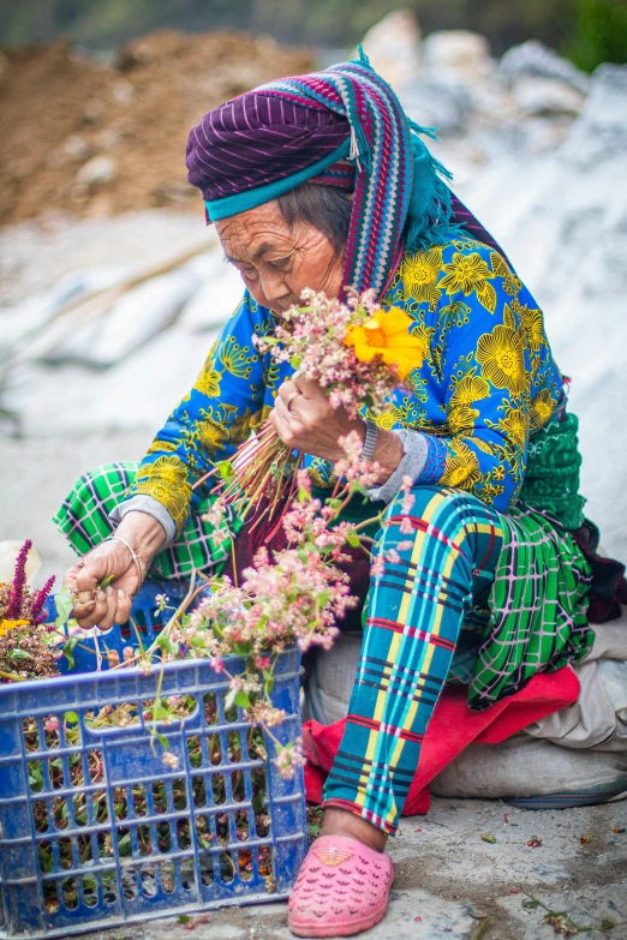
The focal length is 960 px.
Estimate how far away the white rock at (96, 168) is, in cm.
864.1
